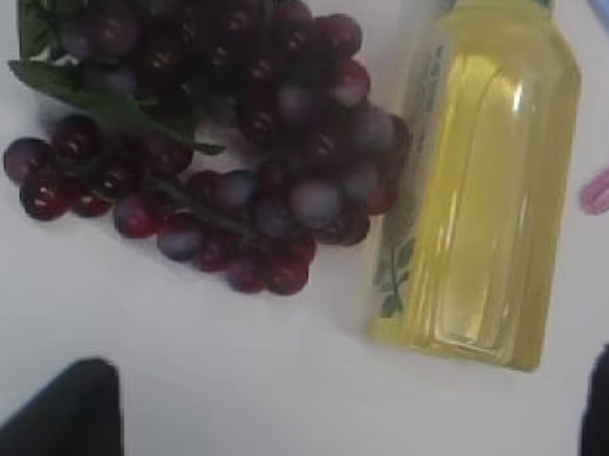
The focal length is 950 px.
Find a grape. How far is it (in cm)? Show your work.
Location: (28, 156)
Edge pixels: (4, 170), (46, 143)
Apparent size = √((46 − 4)² + (170 − 143)²) = 50 px
Actual size ≈ 1.8 cm
Depth = focal length × actual size ÷ apparent size = 950 × 1.8 ÷ 50 = 34.2 cm
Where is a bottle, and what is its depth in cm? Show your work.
Location: (472, 229)
Edge pixels: (404, 102), (573, 129)
Apparent size = √((573 − 404)² + (129 − 102)²) = 171 px
Actual size ≈ 6.7 cm
Depth = focal length × actual size ÷ apparent size = 950 × 6.7 ÷ 171 = 37.2 cm
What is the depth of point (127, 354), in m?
0.371
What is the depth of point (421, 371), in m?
0.402
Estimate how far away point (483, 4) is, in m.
0.383
